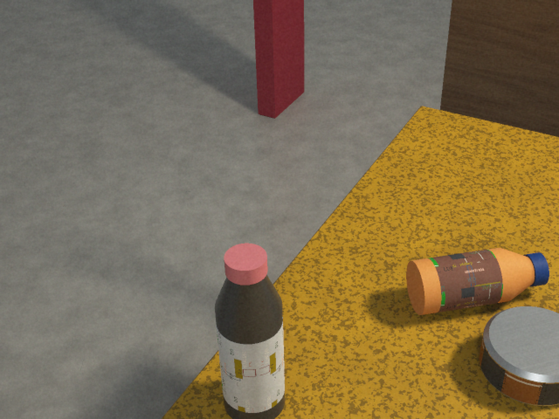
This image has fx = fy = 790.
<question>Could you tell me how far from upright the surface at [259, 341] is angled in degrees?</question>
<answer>1 deg</answer>
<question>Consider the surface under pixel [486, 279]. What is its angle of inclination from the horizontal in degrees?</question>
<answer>52 deg</answer>
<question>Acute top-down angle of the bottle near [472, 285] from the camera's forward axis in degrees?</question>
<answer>80 deg</answer>
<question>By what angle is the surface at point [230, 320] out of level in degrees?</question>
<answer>70 deg</answer>
